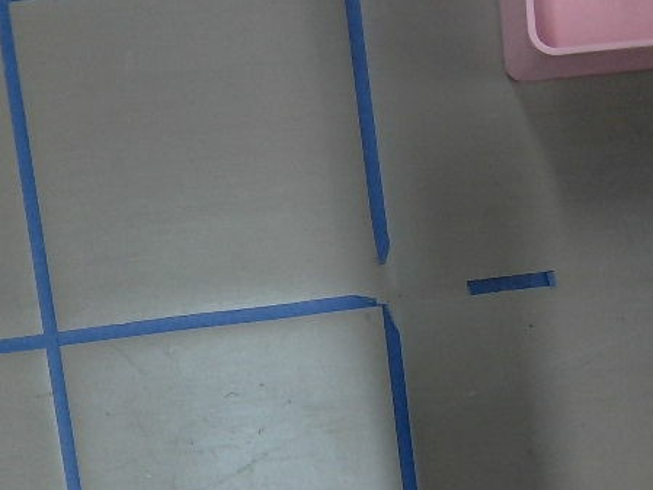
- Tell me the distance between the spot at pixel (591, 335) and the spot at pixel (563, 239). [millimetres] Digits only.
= 70
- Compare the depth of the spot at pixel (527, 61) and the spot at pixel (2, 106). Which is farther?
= spot at pixel (2, 106)
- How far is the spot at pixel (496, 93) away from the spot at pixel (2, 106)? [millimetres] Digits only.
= 344
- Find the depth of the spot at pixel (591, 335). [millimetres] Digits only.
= 463
